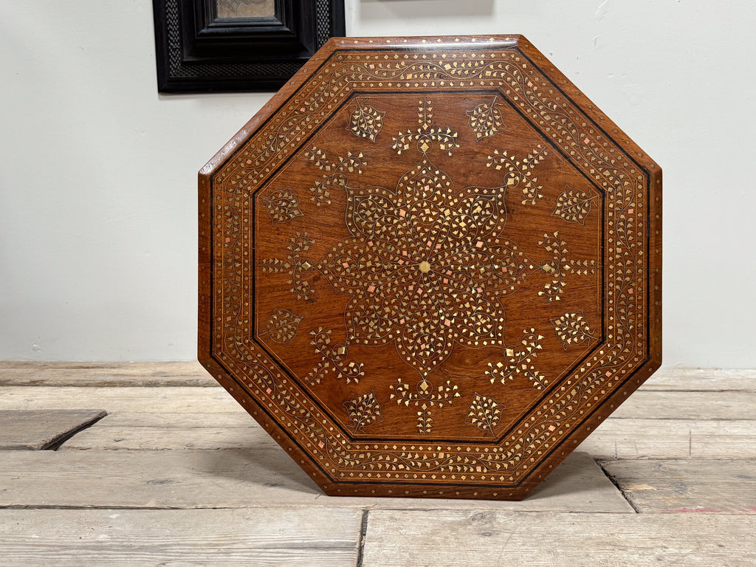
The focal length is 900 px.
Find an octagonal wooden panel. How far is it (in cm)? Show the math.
Pixel: (430, 266)
Opposite edges: (202, 304), (660, 232)
Apparent span = √((660 - 202)² + (304 - 232)²) = 464 px
Actual span ≈ 46.0 cm
Depth = focal length × actual span / apparent span = 900 × 46.0 / 464 = 89.2 cm
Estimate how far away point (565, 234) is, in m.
0.88
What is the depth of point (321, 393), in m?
0.90
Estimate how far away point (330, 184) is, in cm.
89.8
